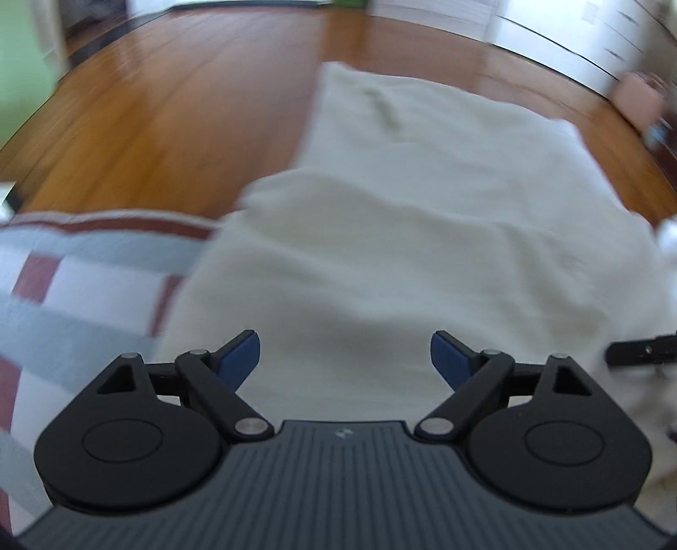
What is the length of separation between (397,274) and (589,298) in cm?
21.2

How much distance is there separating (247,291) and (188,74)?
423 millimetres

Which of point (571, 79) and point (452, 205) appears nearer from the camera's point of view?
point (452, 205)

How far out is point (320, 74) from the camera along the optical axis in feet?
1.333

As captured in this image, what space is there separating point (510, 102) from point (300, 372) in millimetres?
605

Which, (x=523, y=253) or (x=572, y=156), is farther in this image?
(x=572, y=156)

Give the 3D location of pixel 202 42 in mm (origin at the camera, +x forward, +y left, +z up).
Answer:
(482, 302, 507)

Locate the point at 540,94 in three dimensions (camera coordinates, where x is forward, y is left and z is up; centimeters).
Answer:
(58.4, -50.3, 47.1)

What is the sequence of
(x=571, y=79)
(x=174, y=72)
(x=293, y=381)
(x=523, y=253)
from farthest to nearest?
(x=571, y=79) → (x=174, y=72) → (x=523, y=253) → (x=293, y=381)

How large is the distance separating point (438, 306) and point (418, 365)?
0.049m

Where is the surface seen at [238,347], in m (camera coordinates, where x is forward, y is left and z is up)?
(0.108, 0.038, -0.025)

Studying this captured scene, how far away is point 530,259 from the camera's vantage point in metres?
0.262

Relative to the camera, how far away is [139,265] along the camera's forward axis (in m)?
0.208

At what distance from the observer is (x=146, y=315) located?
0.621ft

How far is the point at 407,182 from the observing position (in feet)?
0.948

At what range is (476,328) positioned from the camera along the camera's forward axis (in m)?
0.222

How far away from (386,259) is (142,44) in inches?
32.52

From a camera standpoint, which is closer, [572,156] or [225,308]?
[225,308]

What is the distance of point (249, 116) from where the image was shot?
12.76 inches

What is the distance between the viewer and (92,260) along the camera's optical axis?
0.203 m

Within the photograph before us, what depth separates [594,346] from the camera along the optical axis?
22.3 centimetres

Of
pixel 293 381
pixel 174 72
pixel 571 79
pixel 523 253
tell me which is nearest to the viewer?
pixel 293 381

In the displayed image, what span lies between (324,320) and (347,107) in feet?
0.921
